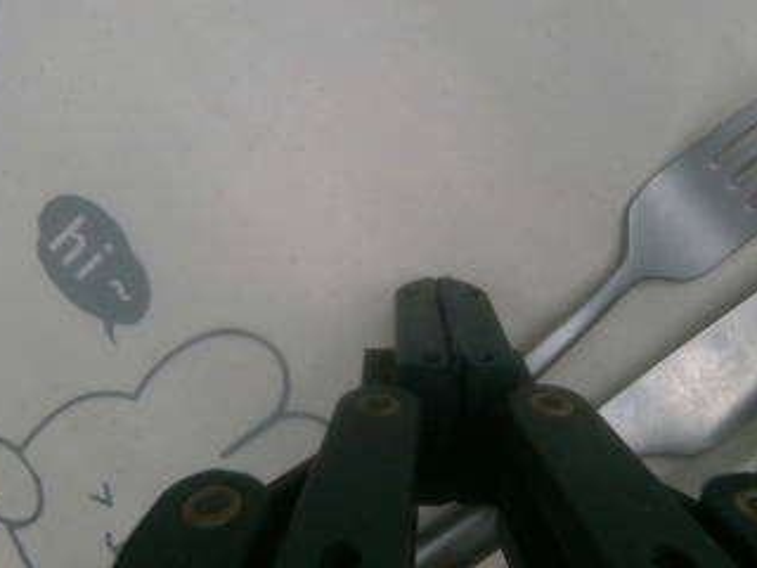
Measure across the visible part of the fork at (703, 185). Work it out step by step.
True size: about 2.3 cm
Edge pixels: (681, 154), (742, 241)
Size in the image = sqrt((742 - 681)^2 + (241 - 154)^2) = 106 px
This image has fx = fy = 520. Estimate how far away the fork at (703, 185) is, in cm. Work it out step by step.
Distance from the camera = focal length * true size / size in the image = 520 * 2.3 / 106 = 11.3 cm
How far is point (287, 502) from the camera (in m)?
0.061
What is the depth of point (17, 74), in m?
0.113
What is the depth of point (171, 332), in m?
0.113
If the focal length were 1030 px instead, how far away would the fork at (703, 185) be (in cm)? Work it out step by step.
Distance from the camera = focal length * true size / size in the image = 1030 * 2.3 / 106 = 22.3 cm
